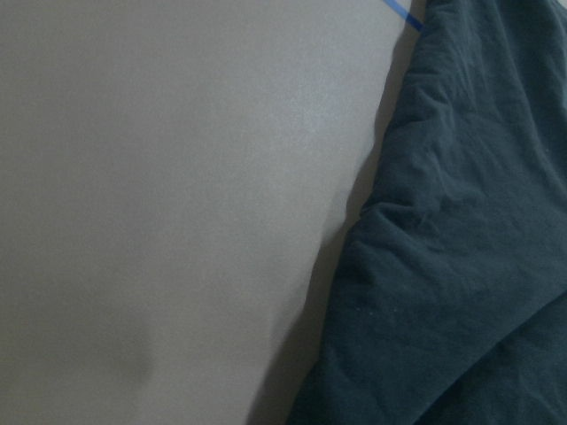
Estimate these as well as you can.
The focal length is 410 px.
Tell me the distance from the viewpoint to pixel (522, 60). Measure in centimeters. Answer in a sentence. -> The range from the camera to pixel (522, 60) is 37.1 cm.
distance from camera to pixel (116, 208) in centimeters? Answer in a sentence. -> Pixel (116, 208) is at a depth of 18.0 cm.
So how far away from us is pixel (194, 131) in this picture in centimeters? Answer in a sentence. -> The estimated depth of pixel (194, 131) from the camera is 20.7 cm.
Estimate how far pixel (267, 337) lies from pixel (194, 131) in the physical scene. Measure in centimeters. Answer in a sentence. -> Pixel (194, 131) and pixel (267, 337) sit about 10.9 cm from each other.
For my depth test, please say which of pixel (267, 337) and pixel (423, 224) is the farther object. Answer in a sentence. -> Between pixel (267, 337) and pixel (423, 224), the object deeper in the scene is pixel (423, 224).
